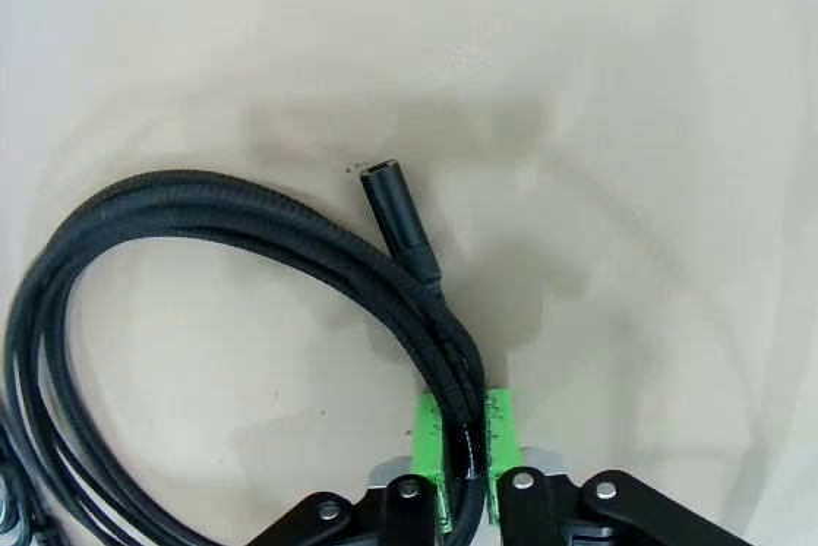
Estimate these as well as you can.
Question: What's the range from the camera to the small straight connector at 382,180? (Unit: inches) A rough figure will do.
Answer: ~5 inches

